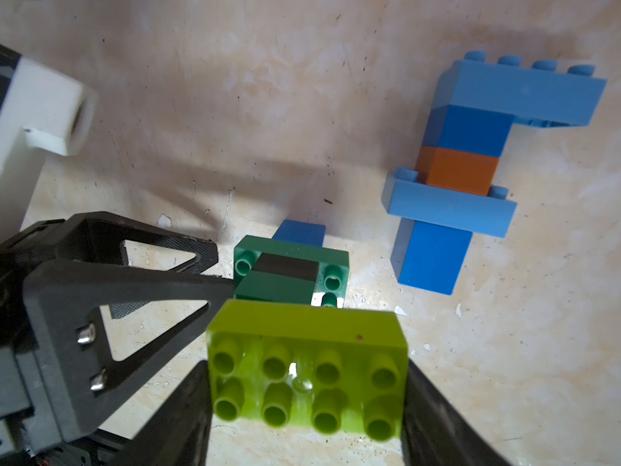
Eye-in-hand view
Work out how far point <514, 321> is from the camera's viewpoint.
About 19.4 cm.
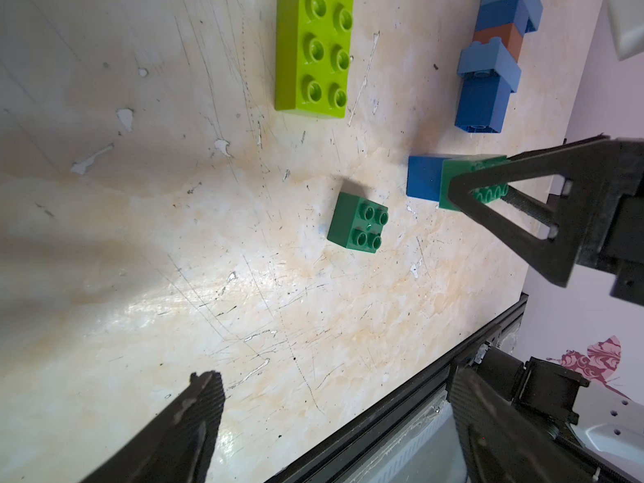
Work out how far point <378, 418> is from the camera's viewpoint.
About 30.2 cm.
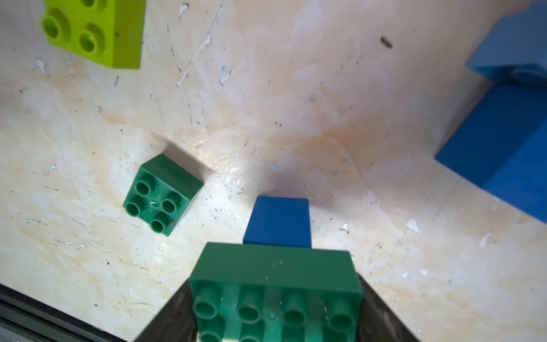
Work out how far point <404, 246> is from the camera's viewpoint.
About 13.3 cm.
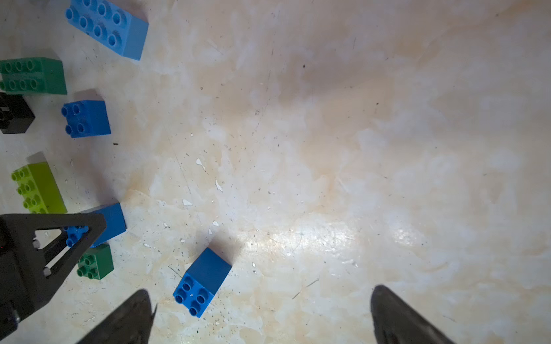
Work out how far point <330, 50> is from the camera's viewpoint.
About 16.4 cm.
